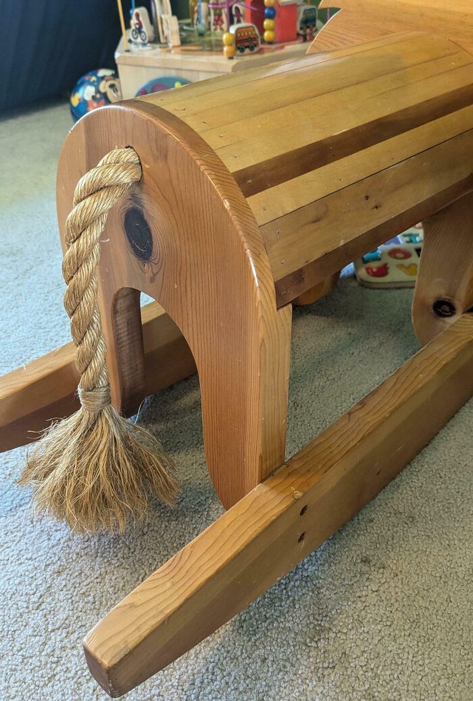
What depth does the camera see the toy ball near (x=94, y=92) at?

It's 1.751 metres away.

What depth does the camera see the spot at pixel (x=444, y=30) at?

It's 0.922 metres away.

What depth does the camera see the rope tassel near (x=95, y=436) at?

It's 0.785 metres away.

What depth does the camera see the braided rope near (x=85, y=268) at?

It's 0.708 metres away.

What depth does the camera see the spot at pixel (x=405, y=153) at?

It's 0.790 metres away.

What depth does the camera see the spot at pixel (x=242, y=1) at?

It's 1.594 metres away.

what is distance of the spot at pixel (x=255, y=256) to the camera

I'd estimate 0.647 metres.

